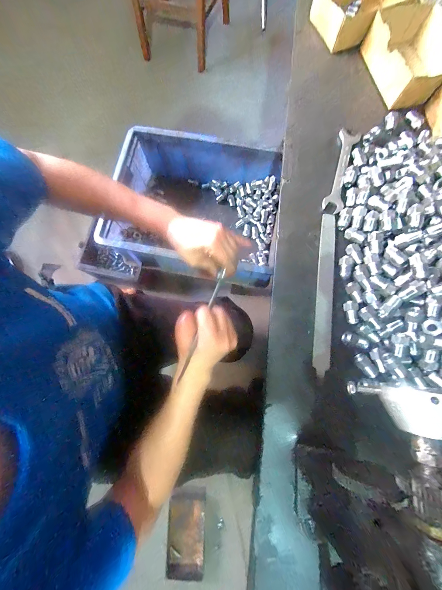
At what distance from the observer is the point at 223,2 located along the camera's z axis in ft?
3.885

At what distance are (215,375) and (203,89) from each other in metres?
1.733

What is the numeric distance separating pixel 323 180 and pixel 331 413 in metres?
0.377

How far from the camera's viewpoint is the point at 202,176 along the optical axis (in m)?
0.626

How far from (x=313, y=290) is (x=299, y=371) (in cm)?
12.5

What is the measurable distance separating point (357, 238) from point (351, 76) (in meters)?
0.359

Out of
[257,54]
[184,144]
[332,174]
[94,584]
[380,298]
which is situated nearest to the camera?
[94,584]

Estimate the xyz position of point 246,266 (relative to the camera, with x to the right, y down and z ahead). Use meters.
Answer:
(0.051, -0.056, 0.453)

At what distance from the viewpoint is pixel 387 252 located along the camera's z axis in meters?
0.337

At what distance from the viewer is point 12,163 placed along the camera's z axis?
232 mm

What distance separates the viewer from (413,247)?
329mm

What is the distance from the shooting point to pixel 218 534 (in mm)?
790

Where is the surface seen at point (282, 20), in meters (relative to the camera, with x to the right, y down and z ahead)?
(0.329, -1.461, 1.206)

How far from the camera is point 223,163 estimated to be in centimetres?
58.0

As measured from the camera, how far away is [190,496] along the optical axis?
0.840 metres

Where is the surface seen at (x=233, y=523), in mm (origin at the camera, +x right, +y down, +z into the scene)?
(42, 798, 791)

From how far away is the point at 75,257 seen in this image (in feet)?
2.784

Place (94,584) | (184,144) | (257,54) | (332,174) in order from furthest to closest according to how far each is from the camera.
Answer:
(257,54) → (184,144) → (332,174) → (94,584)

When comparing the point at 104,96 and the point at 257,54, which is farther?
the point at 104,96

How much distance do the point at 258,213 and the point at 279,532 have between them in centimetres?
60.5

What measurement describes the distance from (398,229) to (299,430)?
321 millimetres

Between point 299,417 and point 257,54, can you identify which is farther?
point 257,54
